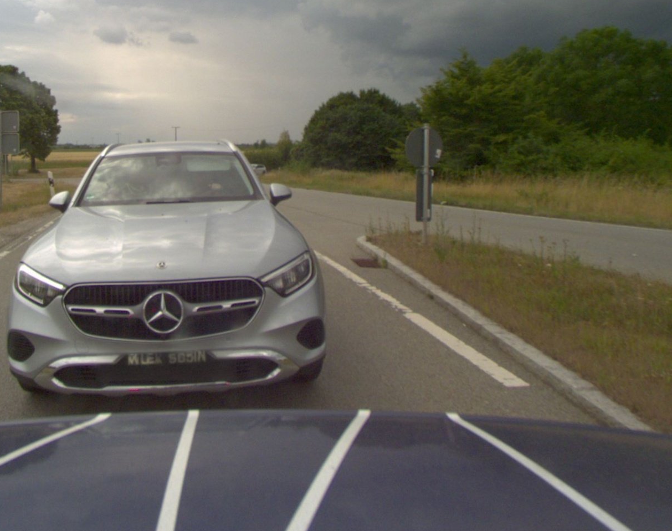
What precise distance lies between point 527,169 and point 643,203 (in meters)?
9.60

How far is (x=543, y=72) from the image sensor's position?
2991 cm

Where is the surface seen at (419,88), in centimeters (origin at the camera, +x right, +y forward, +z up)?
(396, 2601, 877)

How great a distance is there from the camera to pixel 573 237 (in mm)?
11437

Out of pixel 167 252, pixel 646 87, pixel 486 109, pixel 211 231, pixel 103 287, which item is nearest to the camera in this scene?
pixel 103 287

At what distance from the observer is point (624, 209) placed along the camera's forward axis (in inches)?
618

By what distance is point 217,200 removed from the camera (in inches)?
192

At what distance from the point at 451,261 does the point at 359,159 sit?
3565 cm

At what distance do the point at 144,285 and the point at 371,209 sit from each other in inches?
508

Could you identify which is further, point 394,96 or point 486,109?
point 394,96

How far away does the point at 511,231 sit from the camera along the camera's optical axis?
1175 cm

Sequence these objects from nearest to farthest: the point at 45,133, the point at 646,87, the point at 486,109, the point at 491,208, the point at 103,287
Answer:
1. the point at 103,287
2. the point at 491,208
3. the point at 486,109
4. the point at 646,87
5. the point at 45,133

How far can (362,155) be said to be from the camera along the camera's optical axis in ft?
138

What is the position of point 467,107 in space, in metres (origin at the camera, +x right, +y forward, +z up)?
(5.99, 25.76, 7.61)

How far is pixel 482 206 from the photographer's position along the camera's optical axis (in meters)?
16.2

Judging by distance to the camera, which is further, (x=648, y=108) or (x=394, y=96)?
(x=394, y=96)

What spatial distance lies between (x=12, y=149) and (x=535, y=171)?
67.3 feet

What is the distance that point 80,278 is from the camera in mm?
2608

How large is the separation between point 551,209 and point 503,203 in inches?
67.2

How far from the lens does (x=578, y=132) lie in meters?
28.6

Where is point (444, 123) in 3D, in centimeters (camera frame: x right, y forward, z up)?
(512, 2673, 710)

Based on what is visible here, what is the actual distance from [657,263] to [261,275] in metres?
7.74

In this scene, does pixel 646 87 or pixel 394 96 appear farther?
pixel 394 96
